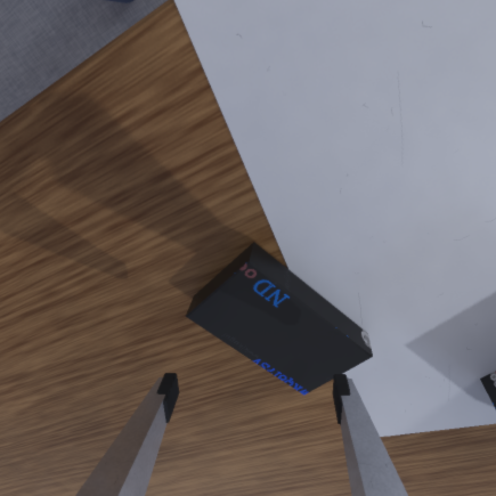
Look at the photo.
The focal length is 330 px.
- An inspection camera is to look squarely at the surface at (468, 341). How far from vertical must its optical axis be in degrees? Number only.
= 0
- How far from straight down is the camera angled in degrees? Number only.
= 35
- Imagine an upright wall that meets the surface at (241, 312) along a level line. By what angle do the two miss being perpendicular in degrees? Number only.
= 0
